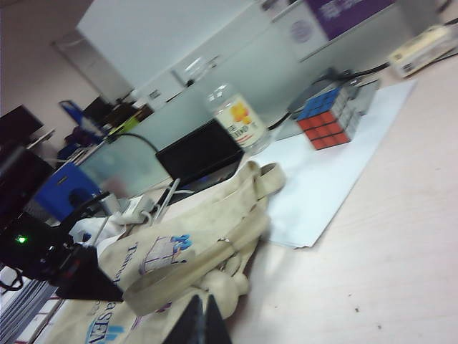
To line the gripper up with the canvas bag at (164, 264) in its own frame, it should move 8.8 cm to the left and 25.6 cm down.
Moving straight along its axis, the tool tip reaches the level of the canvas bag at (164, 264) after 24.5 cm.
